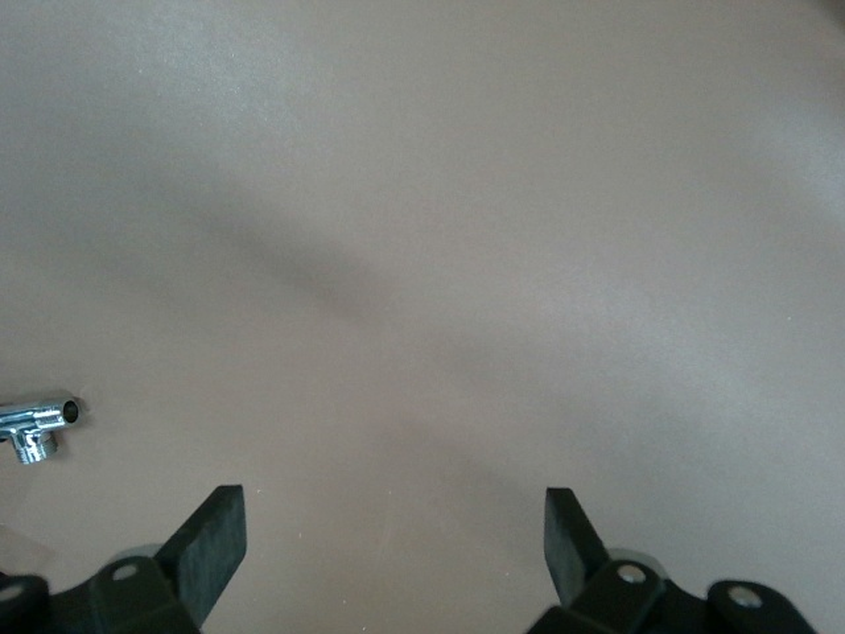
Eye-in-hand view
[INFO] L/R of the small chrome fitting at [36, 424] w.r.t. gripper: left
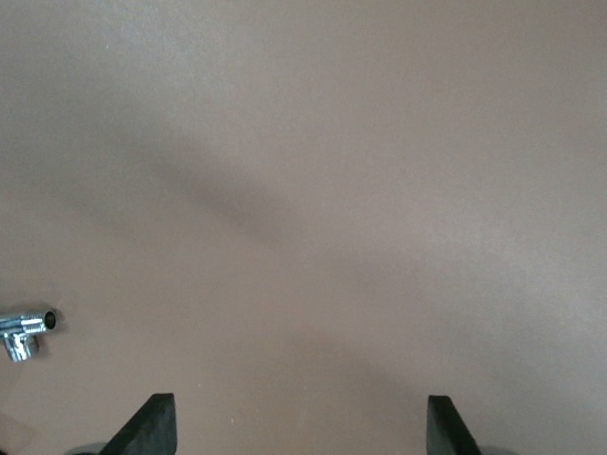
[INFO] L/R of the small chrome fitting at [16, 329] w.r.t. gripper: left
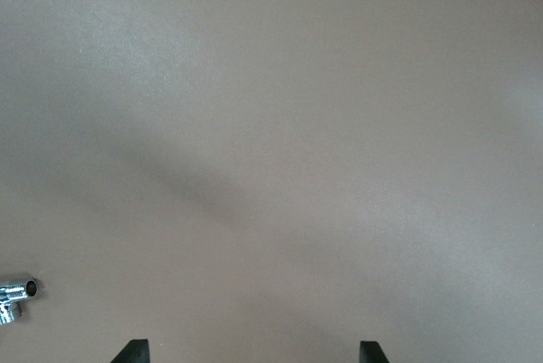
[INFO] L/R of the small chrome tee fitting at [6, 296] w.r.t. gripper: left
